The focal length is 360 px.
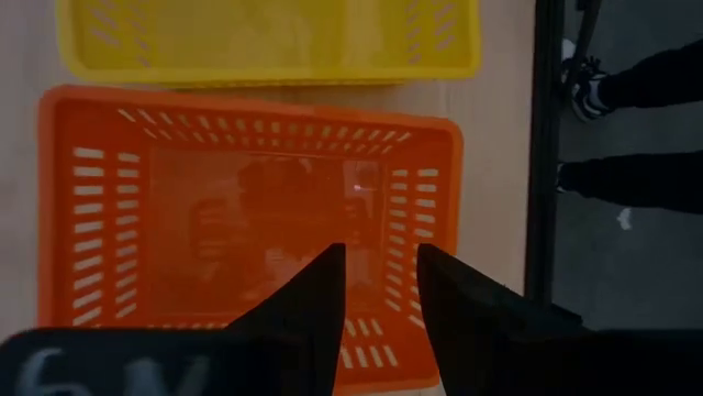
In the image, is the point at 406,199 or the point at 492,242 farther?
the point at 492,242

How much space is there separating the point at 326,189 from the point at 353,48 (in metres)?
0.077

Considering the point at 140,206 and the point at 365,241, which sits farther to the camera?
the point at 365,241

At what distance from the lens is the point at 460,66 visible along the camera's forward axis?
0.484 feet

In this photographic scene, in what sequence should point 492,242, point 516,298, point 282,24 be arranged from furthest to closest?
point 492,242 → point 282,24 → point 516,298

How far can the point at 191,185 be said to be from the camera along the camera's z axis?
17.7cm

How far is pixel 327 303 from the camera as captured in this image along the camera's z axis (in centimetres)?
7.0

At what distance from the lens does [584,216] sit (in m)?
1.171

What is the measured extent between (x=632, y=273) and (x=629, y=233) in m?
0.141

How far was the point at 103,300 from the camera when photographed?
14.6cm

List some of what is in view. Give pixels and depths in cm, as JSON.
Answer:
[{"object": "orange basket", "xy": [247, 221], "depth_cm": 18.3}]

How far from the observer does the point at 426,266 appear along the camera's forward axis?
9.5cm

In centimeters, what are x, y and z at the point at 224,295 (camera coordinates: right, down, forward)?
(-6.7, 4.8, 18.3)

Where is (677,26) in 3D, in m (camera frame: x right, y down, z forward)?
(1.091, -0.588, 1.192)

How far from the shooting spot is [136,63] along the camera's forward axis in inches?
5.95

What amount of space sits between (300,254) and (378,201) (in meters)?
0.051

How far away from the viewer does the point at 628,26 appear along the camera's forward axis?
3.769 ft

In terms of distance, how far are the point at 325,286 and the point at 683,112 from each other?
5.415 feet
